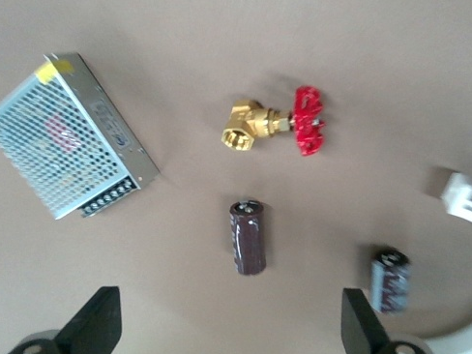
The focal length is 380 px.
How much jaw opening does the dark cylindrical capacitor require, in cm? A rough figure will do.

3 cm

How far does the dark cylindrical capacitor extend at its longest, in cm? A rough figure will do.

7 cm

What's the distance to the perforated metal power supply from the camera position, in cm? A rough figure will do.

32 cm

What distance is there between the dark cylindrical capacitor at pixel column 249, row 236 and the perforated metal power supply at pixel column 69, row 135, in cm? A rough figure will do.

18 cm

